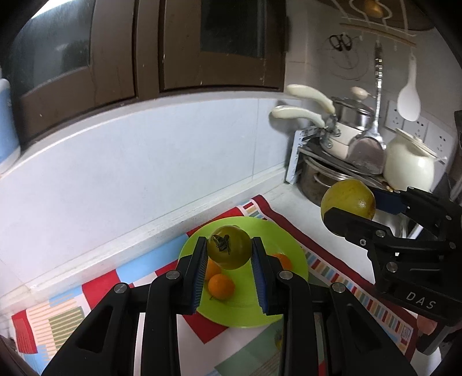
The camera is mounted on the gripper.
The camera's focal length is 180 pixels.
The green fruit at pixel (x=230, y=244) is approximately 2.8 centimeters in width.
From the lens, the green fruit at pixel (x=230, y=244) is about 10.3 centimeters away.
The lime-green plate at pixel (x=241, y=311) is at a depth of 21.9 centimeters.
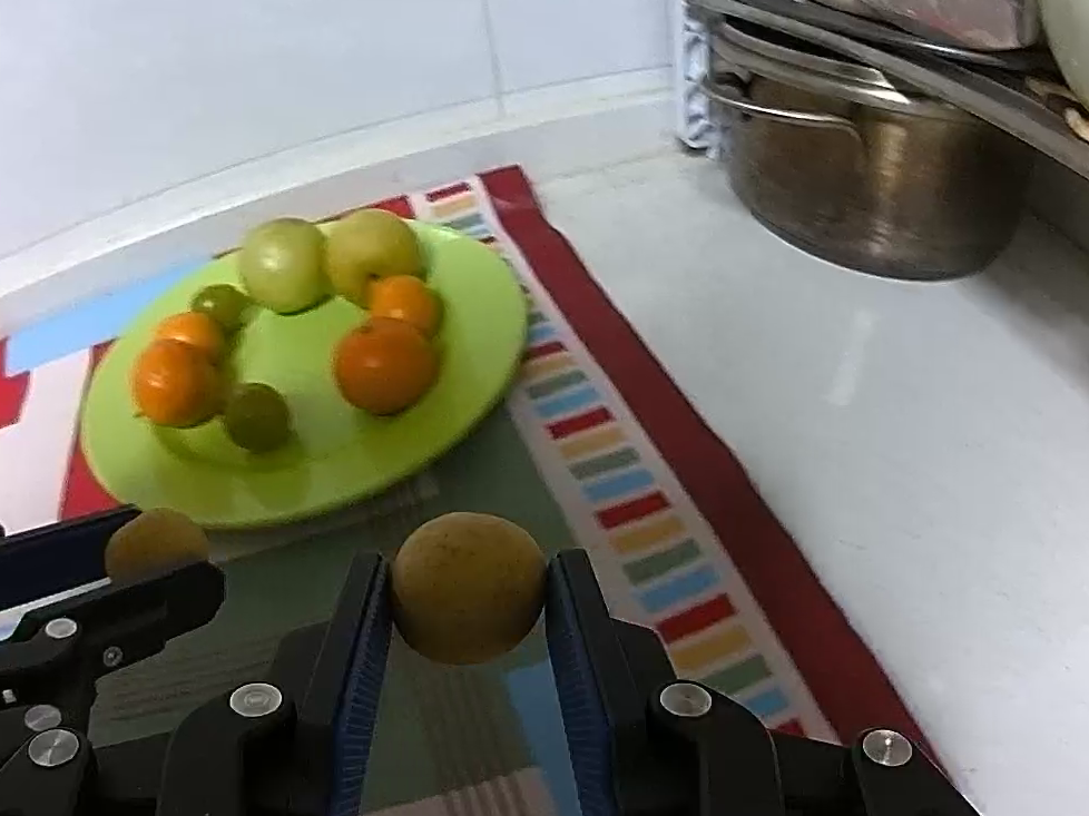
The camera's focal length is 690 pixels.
The yellow fruit at pixel (x=467, y=581) is approximately 2.5 centimeters in width.
From the lens, the yellow fruit at pixel (x=467, y=581) is about 10.8 centimeters away.
The lime-green plate at pixel (x=343, y=455) is at a depth of 26.9 centimeters.
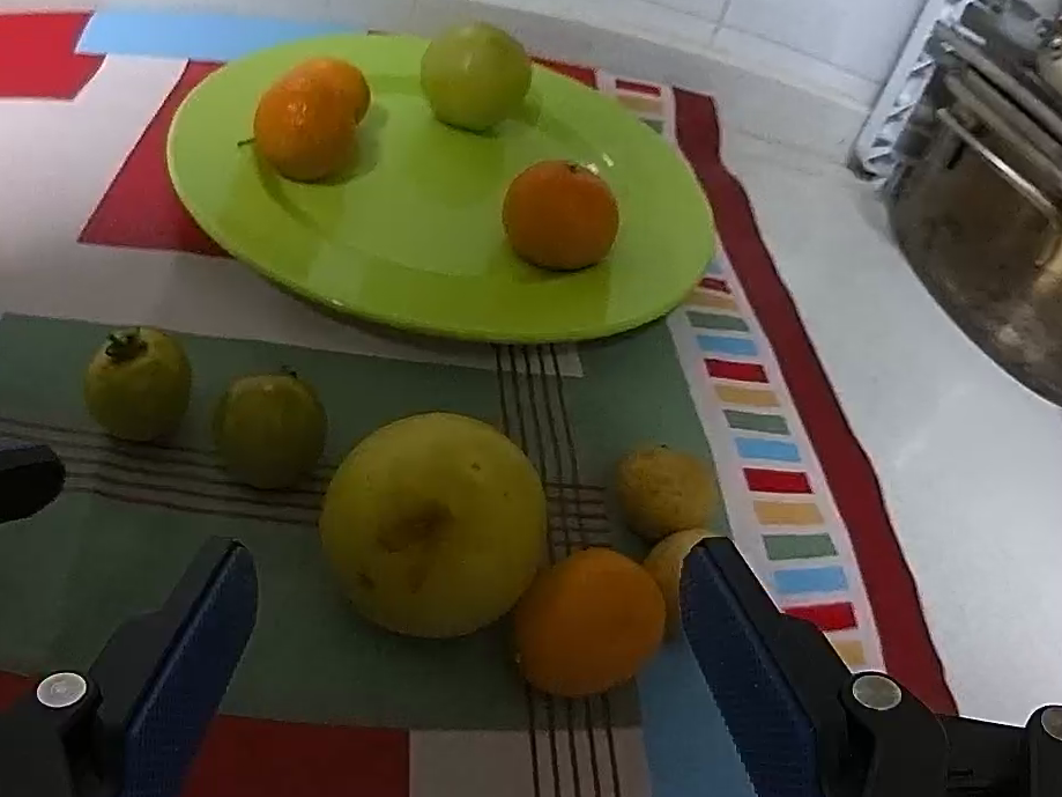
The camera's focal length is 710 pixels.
The larger yellow-green fruit at pixel (x=435, y=507) is approximately 4.5 centimeters in width.
From the lens, the larger yellow-green fruit at pixel (x=435, y=507) is about 12.9 centimeters away.
The plate at pixel (x=402, y=241) is at a depth of 25.0 centimeters.
